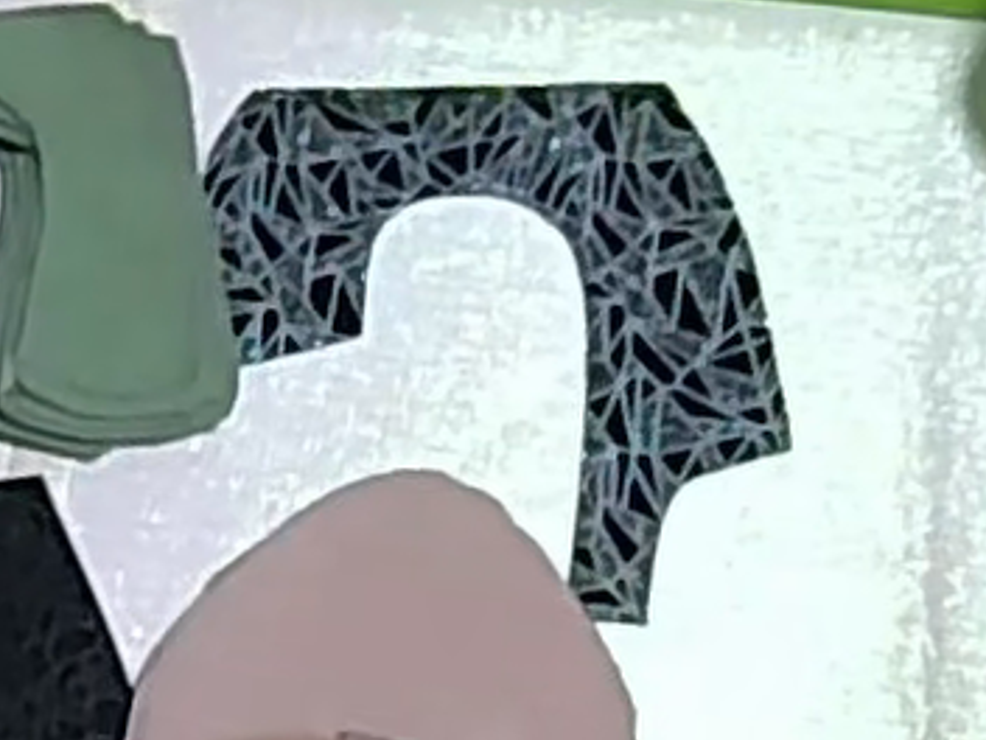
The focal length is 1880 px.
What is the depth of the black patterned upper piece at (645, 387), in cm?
58.2
